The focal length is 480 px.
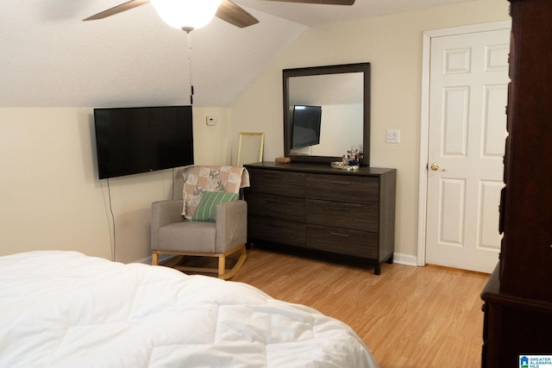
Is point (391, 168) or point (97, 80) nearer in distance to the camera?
point (97, 80)

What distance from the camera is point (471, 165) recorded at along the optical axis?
3941 millimetres

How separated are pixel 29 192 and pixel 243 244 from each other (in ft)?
5.89

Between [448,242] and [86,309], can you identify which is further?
[448,242]

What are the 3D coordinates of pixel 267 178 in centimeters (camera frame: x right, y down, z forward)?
(-8, -5, 459)

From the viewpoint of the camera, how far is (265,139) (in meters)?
5.06

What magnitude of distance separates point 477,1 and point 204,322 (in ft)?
11.2

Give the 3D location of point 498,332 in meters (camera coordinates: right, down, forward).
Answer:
(0.61, 0.41, 1.32)

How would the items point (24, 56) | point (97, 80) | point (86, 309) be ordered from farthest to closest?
point (97, 80)
point (24, 56)
point (86, 309)

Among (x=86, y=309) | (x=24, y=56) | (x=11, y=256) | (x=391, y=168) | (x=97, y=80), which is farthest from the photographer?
(x=391, y=168)

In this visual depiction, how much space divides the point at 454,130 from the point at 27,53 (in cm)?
323

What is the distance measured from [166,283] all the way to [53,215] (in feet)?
7.25

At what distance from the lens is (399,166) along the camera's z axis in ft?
14.0

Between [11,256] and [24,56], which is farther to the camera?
[24,56]

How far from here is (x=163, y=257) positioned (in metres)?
4.51

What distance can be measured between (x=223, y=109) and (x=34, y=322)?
3948mm

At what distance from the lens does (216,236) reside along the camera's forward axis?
3.92 m

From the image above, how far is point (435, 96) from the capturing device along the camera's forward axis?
13.2 feet

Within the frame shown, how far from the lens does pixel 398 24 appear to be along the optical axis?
4.11 m

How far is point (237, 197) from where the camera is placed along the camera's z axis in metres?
4.30

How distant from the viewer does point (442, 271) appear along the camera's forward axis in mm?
4109

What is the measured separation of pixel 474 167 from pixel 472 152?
12cm

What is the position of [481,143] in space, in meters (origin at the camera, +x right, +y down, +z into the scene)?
(1.67, -0.33, 3.88)
